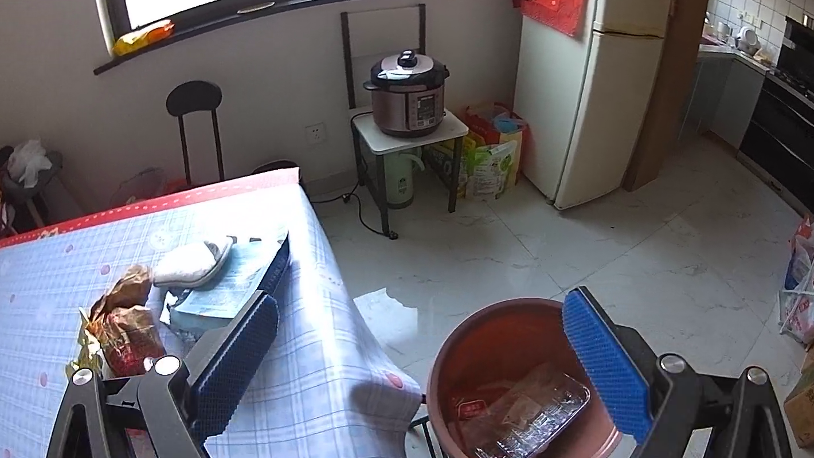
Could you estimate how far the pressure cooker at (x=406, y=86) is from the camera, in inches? ~45.2 inches.
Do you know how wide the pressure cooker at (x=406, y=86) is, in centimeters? ~28.4 centimeters.
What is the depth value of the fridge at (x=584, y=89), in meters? ~1.216 meters.
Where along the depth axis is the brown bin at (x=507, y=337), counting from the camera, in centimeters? ~47.1 centimeters.
